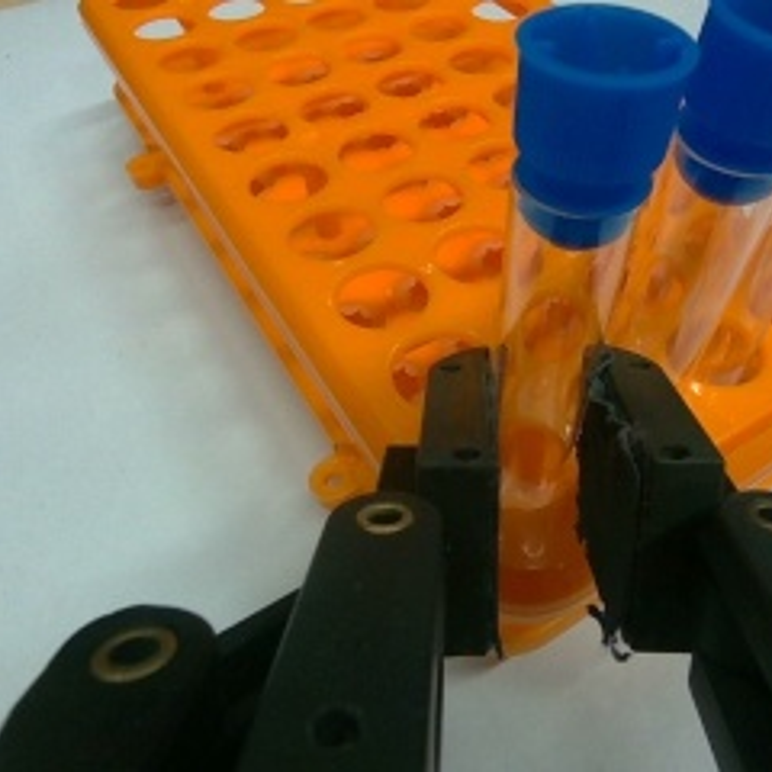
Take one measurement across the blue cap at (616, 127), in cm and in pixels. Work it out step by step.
Actual size ~ 1.3 cm
Edges: (516, 127), (673, 127)
Apparent size = 673 - 516 = 157 px
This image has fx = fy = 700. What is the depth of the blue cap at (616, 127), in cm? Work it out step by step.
Distance from the camera = focal length * actual size / apparent size = 700 * 1.3 / 157 = 5.8 cm
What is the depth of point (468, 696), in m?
0.138
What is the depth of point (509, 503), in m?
0.093
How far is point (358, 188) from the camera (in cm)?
15.9
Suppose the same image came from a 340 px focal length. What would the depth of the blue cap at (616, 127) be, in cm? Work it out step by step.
Distance from the camera = focal length * actual size / apparent size = 340 * 1.3 / 157 = 2.8 cm
